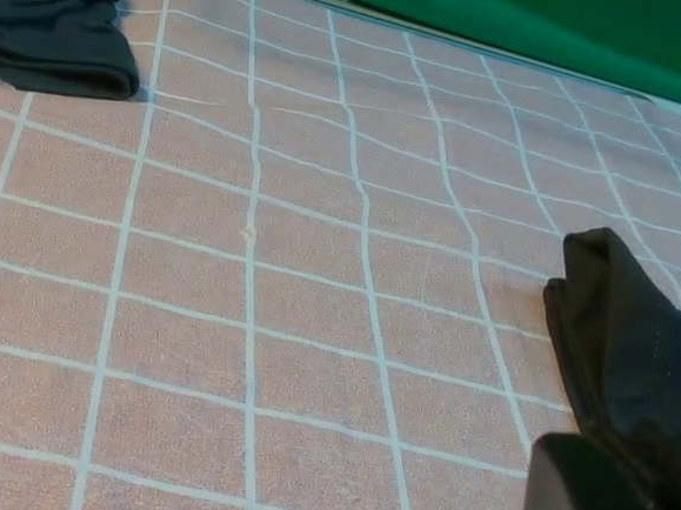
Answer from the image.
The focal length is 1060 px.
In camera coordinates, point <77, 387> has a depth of 12.1 inches.
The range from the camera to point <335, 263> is 16.2 inches.
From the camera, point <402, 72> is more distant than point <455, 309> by 6.7 inches.
